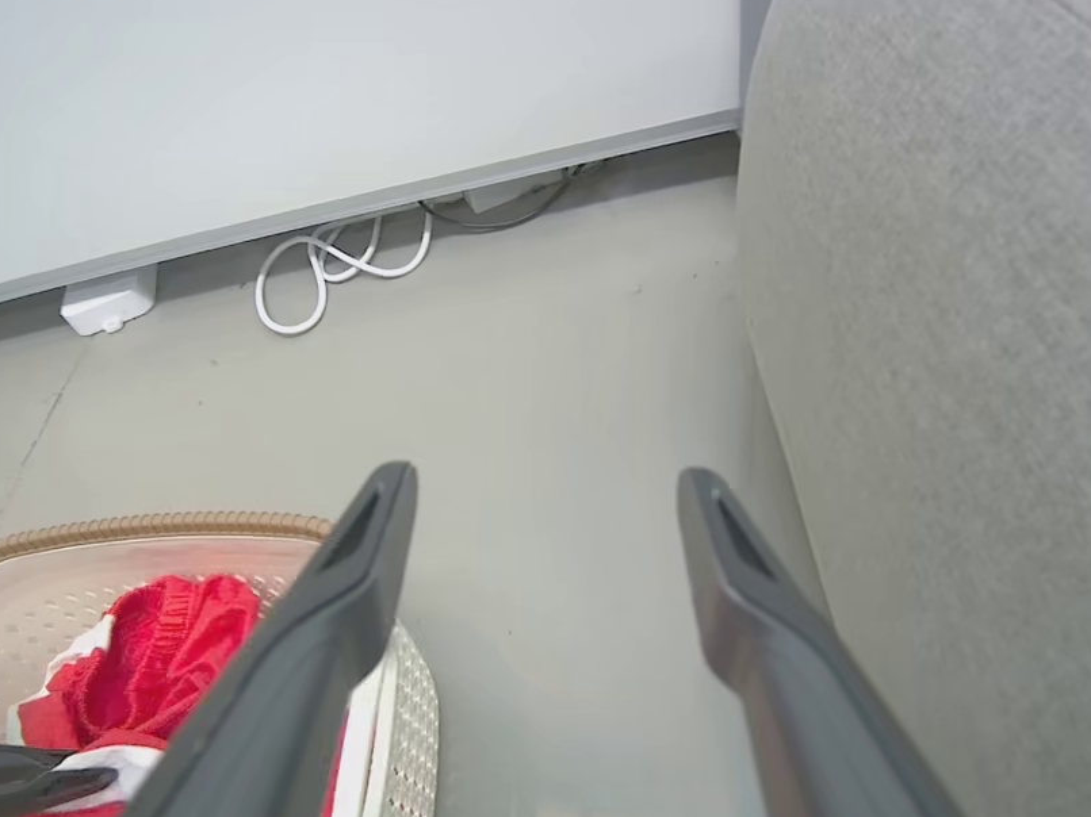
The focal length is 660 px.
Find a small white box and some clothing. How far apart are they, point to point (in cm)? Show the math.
Small white box: at (106, 300), depth ≈ 71.8 cm
Clothing: at (149, 645), depth ≈ 34.5 cm
Difference across the image ≈ 38.6 cm
Depth difference = 71.8 − 34.5 = 37.3 cm
Total distance = √(difference across the image² + depth difference²) = √(38.6² + 37.3²) = 53.7 cm
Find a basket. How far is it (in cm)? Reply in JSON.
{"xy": [138, 526], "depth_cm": 34.4}
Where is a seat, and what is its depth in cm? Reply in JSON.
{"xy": [1044, 376], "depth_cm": 13.5}
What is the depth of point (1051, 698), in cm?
13.2
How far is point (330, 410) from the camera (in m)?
0.593
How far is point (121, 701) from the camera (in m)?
0.337
